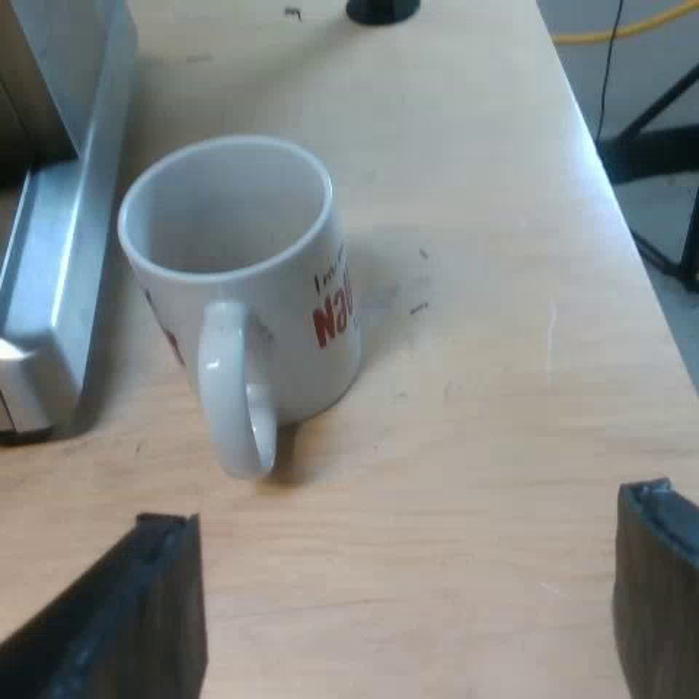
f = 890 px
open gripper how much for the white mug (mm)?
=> 76mm
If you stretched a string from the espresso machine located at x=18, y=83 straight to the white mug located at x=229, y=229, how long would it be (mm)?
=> 121mm
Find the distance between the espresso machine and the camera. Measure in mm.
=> 404mm
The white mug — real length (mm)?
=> 121mm
